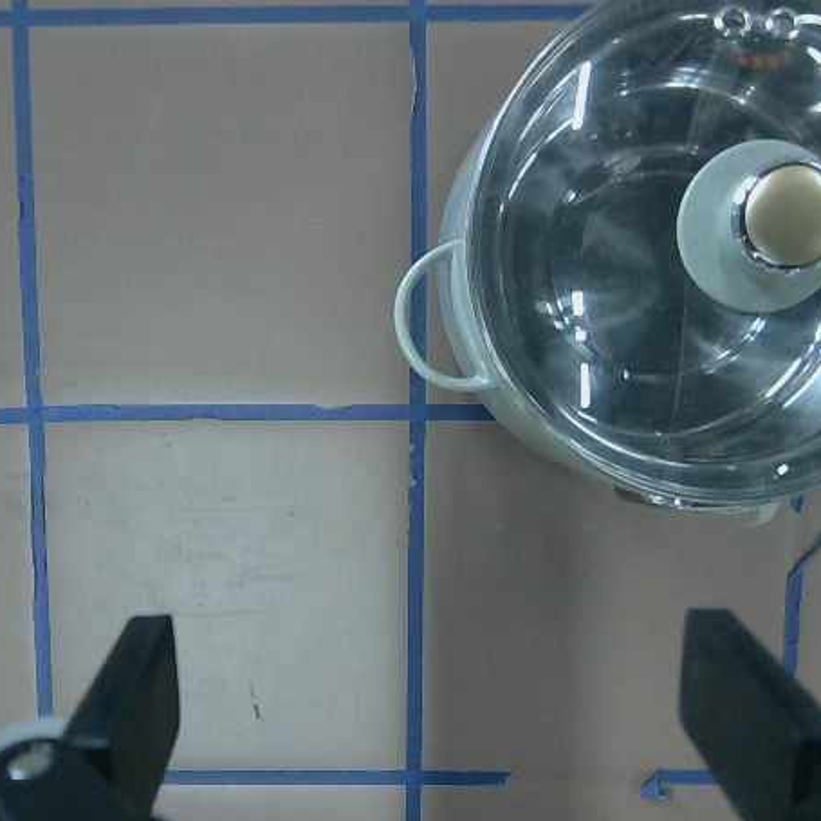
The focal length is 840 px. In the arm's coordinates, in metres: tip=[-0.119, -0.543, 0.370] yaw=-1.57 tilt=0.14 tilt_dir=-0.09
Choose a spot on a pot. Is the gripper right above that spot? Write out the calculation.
Pot: at (738, 332)
Going straight down, the gripper lands at: (393, 450)
Error right in the picture ≈ 0.194 m
Error up in the picture ≈ 0.068 m
Picture right, in the arm's axes = (cos(yaw), sin(yaw)) = (cos(-1.57), sin(-1.57)) = (0.001, -1.000)
Picture up, in the arm's axes = (-sin(yaw), cos(yaw)) = (1.000, 0.001)
Move = error right * picture right + error up * picture up = 0.194 * (0.001, -1.000) + 0.068 * (1.000, 0.001) = (0.068, -0.194) m
Target = tip + move = (-0.119, -0.543) + (0.068, -0.194) = (-0.051, -0.737) m
Length of the move = sqrt(0.068^2 + (-0.194)^2) = 0.206 m
Lined up (within 0.02 m)? 0.206 >= 0.02, so no
